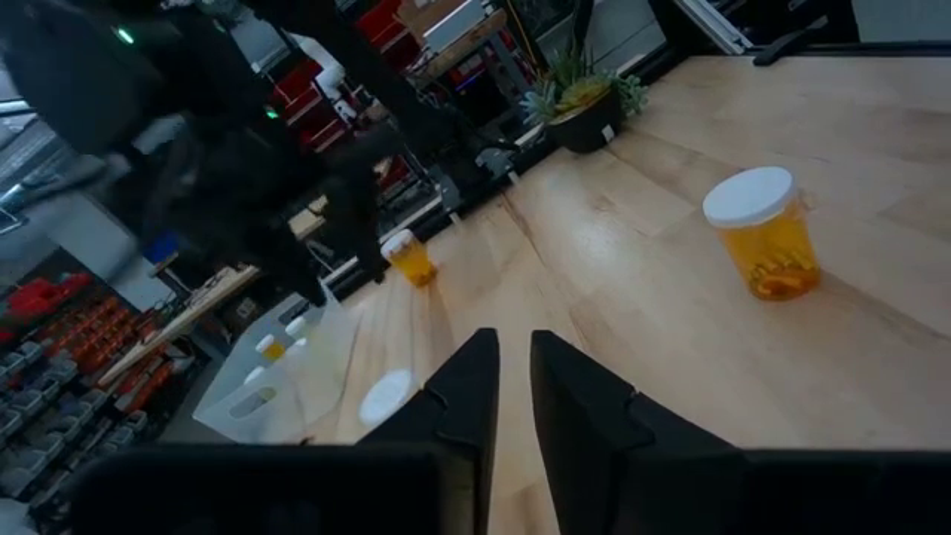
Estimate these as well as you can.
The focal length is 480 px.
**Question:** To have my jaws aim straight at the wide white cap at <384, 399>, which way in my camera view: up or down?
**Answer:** Down

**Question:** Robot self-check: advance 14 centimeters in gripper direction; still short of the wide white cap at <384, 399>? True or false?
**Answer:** True

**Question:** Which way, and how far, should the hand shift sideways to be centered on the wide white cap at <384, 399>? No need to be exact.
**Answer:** 10 centimeters to the left

